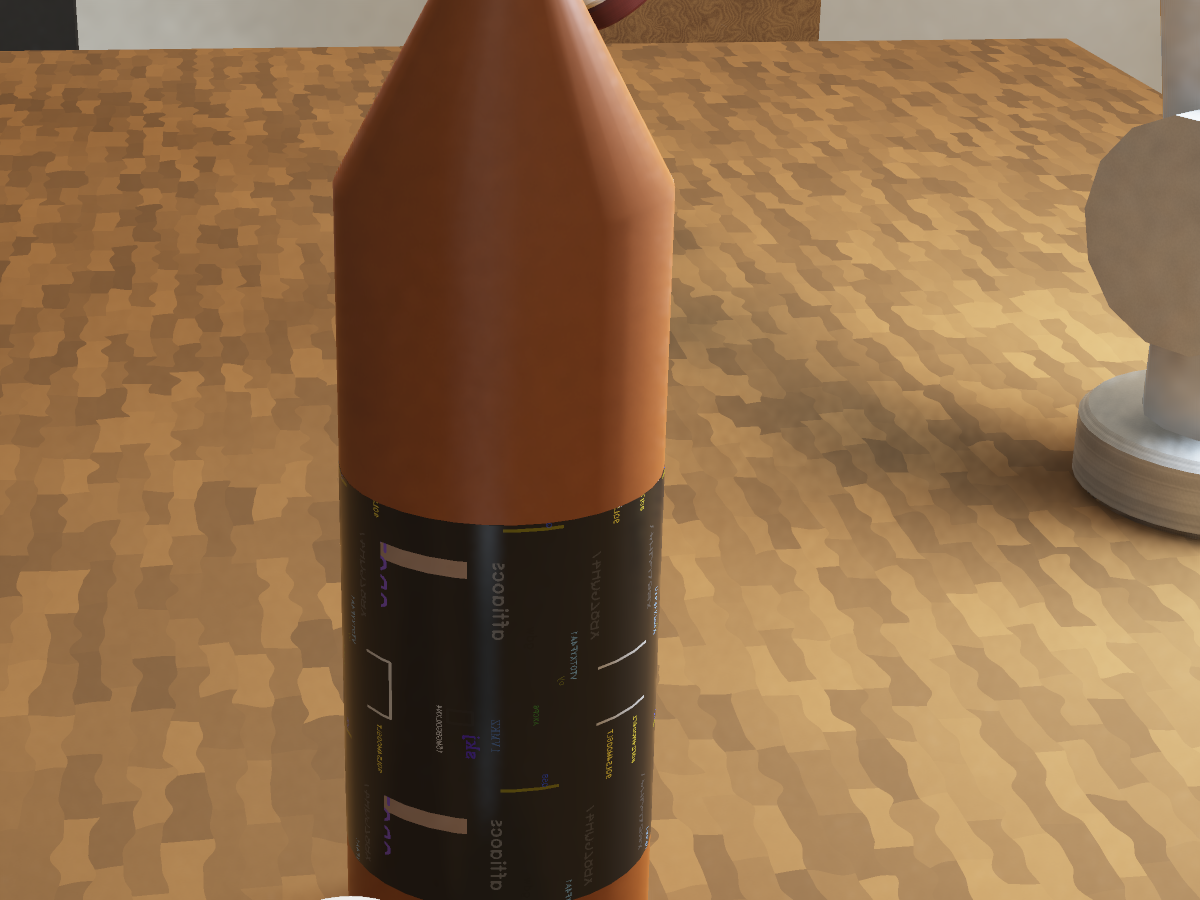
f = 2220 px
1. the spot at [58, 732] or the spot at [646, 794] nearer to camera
the spot at [646, 794]
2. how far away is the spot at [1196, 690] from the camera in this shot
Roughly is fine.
82 cm
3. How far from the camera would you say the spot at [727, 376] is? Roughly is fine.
111 cm
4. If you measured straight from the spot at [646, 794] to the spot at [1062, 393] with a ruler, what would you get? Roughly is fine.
54 cm
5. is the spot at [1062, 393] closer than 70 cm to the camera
nope
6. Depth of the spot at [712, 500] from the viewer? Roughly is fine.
97 cm
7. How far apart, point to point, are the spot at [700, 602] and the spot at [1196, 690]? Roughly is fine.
19 cm
